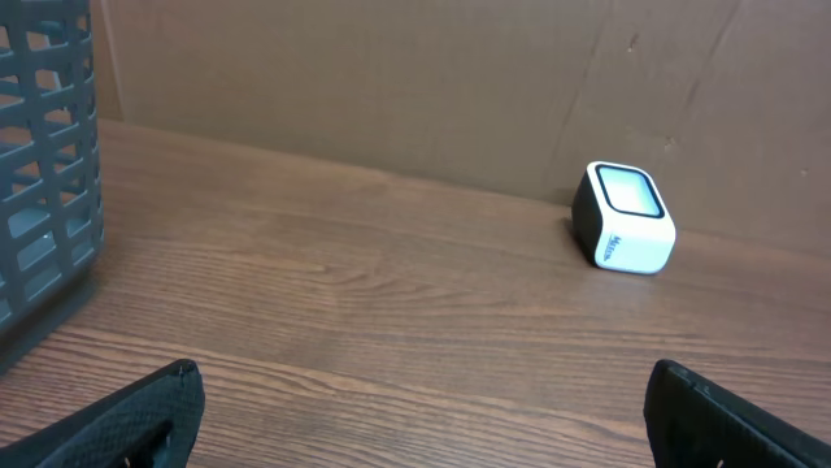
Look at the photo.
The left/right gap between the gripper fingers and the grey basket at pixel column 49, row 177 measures 211mm to the left.
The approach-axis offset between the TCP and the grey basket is 159mm.
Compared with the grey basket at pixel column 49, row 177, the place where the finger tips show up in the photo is lower.
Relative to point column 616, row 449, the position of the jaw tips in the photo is higher.
